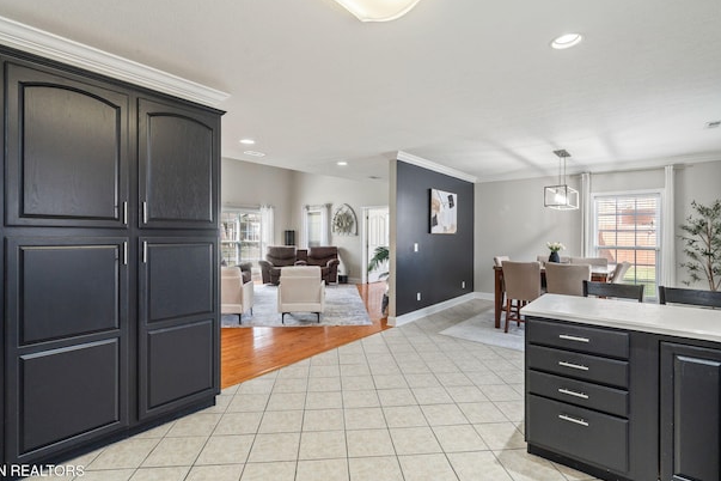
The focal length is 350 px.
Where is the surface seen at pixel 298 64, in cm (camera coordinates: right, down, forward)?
(-40, -114, 226)

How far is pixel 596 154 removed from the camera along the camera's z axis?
16.1ft

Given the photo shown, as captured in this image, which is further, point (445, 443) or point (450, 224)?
point (450, 224)

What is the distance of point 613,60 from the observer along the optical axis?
2.21 m

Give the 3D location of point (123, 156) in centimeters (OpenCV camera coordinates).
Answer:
(-146, -52, 216)

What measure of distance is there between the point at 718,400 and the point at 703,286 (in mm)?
4720

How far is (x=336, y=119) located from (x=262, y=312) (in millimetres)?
3668

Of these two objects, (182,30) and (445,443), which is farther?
(445,443)

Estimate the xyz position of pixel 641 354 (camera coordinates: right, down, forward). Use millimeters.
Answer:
(1366, 555, 1725)

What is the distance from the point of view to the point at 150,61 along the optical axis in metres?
2.21

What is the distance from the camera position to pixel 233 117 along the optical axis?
3321 mm

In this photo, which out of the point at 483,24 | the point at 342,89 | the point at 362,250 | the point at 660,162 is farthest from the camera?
the point at 362,250

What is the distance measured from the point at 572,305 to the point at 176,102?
2909 mm

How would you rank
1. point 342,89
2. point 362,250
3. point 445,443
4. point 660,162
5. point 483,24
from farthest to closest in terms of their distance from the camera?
point 362,250, point 660,162, point 342,89, point 445,443, point 483,24

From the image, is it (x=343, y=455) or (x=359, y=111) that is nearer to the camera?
(x=343, y=455)

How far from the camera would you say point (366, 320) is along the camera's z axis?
5.37 metres

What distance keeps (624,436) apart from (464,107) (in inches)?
99.0

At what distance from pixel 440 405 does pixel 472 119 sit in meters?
2.54

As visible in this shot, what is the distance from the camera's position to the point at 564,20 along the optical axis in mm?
1795

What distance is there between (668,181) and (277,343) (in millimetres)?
5955

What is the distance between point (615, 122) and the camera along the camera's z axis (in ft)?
11.4

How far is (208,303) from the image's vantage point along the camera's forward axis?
2.61 meters

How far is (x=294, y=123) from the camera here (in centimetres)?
352
